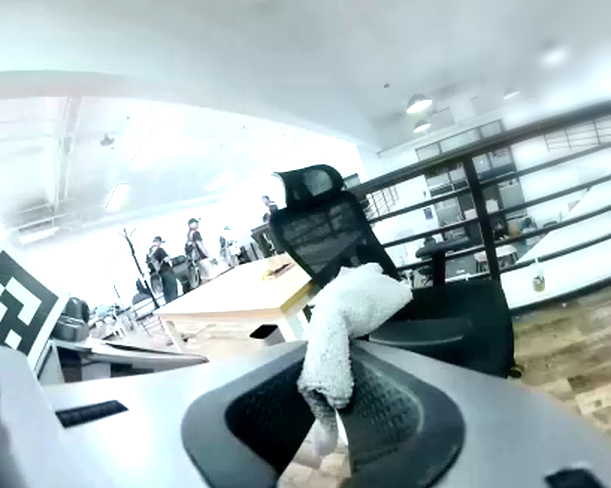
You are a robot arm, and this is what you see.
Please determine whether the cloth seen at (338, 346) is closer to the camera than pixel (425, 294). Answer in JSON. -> {"value": true}
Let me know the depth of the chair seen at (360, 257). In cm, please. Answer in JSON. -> {"value_cm": 85.2}
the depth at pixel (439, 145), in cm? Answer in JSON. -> {"value_cm": 528.6}
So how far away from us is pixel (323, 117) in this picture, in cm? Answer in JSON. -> {"value_cm": 309.4}
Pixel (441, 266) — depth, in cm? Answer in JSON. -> {"value_cm": 88.1}
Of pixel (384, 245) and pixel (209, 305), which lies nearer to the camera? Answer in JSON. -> {"value": "pixel (209, 305)"}
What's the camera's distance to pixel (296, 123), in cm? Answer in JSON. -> {"value_cm": 274.1}
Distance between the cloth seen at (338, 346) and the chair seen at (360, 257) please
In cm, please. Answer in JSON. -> {"value_cm": 78.6}
